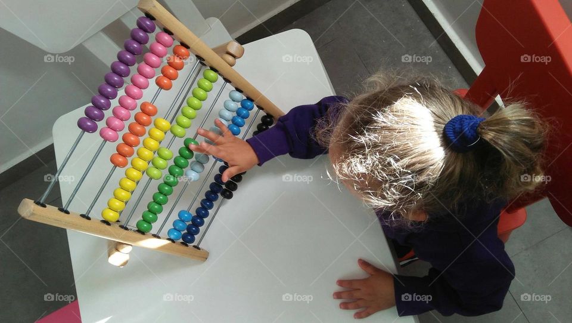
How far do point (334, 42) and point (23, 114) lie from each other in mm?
1236

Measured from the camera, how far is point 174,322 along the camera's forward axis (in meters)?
0.83

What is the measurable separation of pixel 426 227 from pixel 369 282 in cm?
15

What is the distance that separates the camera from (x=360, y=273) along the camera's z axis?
0.80 m

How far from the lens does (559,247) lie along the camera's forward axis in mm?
1374

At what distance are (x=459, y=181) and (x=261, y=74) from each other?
20.4 inches

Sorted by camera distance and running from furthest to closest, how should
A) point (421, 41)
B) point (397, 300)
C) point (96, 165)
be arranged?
point (421, 41), point (96, 165), point (397, 300)

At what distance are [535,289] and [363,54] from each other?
1059 mm

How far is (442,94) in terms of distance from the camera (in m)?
0.62

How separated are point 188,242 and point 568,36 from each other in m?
0.75

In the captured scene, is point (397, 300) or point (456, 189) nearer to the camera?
point (456, 189)

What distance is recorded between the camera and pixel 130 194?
79cm

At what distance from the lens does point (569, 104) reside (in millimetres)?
549

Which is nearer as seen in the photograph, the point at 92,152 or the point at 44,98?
the point at 92,152

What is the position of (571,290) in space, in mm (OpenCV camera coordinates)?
(961, 433, 1338)

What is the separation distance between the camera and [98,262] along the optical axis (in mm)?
876

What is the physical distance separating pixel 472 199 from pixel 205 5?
1215 millimetres

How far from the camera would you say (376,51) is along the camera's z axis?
1624mm

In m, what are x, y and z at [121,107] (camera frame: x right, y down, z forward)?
(-0.32, -0.11, 0.78)

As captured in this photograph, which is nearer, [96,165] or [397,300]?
[397,300]

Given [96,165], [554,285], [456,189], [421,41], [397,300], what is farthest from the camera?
[421,41]

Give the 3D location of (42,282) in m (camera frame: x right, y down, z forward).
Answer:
(-0.96, 0.47, 1.56)

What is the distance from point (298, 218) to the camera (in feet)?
2.79
